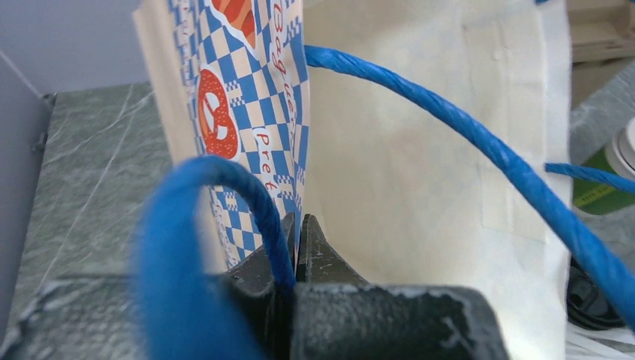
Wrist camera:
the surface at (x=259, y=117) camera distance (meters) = 0.098
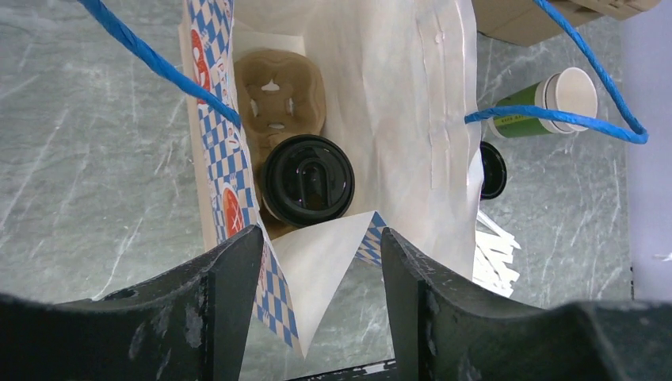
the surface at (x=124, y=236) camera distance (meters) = 0.360
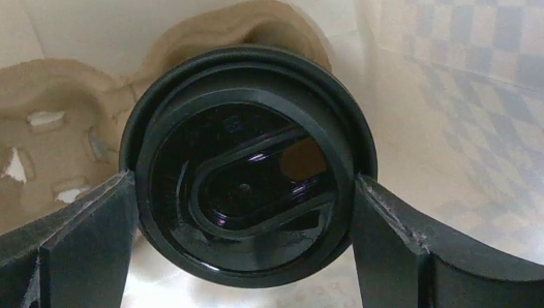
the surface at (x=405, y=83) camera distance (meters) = 0.286
